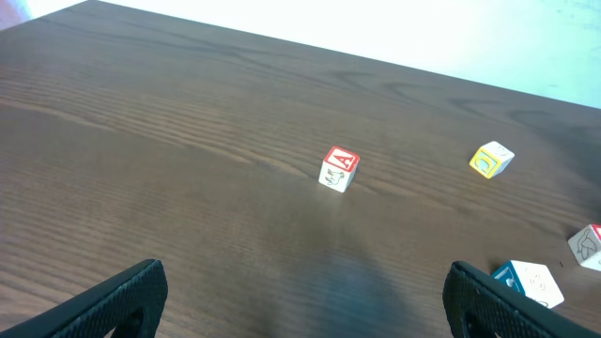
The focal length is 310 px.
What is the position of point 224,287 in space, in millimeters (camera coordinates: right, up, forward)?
(-60, -91, 235)

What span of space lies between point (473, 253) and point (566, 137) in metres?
0.338

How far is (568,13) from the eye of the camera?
50.2 cm

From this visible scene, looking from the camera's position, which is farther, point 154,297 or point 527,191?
point 527,191

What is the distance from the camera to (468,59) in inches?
22.59

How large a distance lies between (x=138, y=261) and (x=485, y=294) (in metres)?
0.245

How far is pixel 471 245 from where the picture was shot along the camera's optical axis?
29.7 centimetres

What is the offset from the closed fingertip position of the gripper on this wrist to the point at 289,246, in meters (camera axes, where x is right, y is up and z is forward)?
(-0.010, -0.034, 0.173)

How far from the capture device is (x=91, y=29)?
51.2cm

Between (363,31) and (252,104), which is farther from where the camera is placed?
(363,31)

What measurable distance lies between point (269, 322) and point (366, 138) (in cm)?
25.5

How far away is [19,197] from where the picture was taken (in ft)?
0.871

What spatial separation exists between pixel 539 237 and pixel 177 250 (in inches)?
14.08

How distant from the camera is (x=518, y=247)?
30.3cm

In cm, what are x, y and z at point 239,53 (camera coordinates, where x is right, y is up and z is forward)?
(-10.7, 19.8, 51.9)

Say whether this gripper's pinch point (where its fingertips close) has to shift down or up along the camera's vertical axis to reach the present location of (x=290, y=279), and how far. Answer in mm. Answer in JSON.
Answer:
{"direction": "down", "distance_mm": 55}

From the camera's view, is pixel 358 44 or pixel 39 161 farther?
pixel 358 44

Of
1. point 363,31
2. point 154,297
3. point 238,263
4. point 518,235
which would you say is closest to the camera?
point 154,297

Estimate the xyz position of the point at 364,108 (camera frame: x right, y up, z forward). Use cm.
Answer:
(9.2, 9.1, 44.9)

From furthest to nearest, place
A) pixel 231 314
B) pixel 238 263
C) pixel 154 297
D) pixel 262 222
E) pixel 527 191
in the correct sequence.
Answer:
pixel 527 191
pixel 262 222
pixel 238 263
pixel 231 314
pixel 154 297

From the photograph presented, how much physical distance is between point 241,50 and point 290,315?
1.483 feet

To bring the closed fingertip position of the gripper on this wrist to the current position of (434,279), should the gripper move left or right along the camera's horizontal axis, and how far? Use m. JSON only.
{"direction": "right", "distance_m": 0.116}

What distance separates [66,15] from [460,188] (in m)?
0.699

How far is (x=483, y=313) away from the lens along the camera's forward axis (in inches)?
2.99

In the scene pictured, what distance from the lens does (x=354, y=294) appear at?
0.245 metres

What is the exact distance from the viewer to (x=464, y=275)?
0.085 m

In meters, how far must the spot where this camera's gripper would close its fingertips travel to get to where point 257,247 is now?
0.175
